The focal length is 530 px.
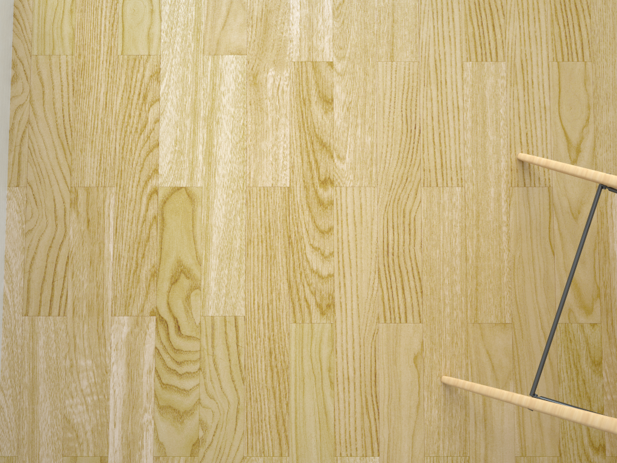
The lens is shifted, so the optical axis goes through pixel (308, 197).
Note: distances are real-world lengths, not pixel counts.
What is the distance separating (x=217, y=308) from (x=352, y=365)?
0.25 metres

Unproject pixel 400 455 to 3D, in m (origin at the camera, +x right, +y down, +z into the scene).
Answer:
(0.15, 0.43, 0.90)

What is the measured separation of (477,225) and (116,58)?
2.28 feet

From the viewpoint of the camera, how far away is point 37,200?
0.93m

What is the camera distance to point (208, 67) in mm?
939

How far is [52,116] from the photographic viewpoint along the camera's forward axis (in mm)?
934

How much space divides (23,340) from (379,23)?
2.71 ft

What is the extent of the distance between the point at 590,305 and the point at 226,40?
30.8 inches

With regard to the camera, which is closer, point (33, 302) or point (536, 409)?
point (536, 409)

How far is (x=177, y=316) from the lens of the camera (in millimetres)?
912

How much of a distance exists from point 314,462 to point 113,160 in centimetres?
62

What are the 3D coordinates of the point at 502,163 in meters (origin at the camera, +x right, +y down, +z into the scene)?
(0.34, -0.06, 0.93)

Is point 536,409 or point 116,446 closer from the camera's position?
point 536,409

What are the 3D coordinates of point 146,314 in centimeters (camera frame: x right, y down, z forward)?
(-28, 20, 91)

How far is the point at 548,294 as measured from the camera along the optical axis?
0.92 meters

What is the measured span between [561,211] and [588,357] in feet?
0.82

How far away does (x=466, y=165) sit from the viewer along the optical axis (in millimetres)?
928

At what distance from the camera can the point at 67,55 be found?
941mm

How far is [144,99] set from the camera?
94 centimetres

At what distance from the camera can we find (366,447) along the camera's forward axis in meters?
0.90

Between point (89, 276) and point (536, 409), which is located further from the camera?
point (89, 276)
